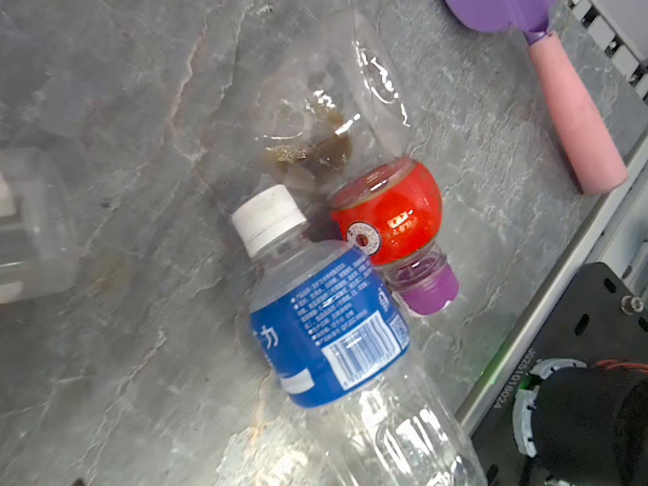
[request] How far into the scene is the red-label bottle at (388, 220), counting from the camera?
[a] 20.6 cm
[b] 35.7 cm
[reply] [a]
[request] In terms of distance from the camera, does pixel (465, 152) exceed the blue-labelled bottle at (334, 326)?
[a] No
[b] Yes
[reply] [b]
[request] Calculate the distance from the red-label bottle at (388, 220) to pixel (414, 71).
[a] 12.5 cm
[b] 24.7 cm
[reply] [a]
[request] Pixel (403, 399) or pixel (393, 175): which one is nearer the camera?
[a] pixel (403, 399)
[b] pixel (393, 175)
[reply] [a]
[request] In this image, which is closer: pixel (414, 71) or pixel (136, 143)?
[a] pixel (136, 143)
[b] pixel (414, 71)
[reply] [a]
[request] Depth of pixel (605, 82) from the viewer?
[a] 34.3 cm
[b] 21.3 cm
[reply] [a]
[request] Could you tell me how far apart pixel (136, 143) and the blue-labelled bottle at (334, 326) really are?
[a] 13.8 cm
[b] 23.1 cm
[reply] [a]
